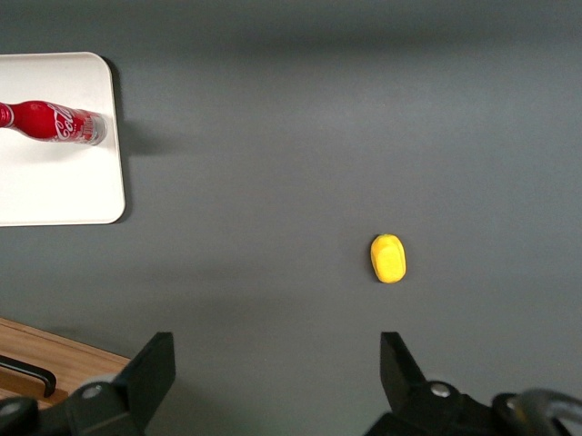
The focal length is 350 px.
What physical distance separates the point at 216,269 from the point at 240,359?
16.8 cm

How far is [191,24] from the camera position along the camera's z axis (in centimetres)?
52.9

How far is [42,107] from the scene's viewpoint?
0.433 meters

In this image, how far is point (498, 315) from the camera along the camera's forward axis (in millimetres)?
594

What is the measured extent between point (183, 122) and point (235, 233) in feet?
0.643

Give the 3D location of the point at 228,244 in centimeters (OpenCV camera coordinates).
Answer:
(-11.0, 4.4, 58.1)

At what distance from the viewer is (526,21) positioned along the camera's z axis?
0.522 meters

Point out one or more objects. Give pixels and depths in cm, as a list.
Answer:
- coke bottle (55, 123): 44.7 cm
- tray (55, 191): 57.2 cm

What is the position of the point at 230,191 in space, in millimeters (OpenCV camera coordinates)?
(-105, -44, 568)

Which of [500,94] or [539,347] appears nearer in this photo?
[500,94]

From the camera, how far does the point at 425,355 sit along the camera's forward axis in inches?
23.92

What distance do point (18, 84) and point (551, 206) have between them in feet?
2.869

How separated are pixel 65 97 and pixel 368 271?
0.562 metres

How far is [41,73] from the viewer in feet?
1.784

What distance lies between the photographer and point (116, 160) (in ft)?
1.844

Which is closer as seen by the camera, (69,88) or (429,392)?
(429,392)

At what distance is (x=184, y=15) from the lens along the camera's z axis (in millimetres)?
527

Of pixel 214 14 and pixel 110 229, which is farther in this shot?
pixel 110 229
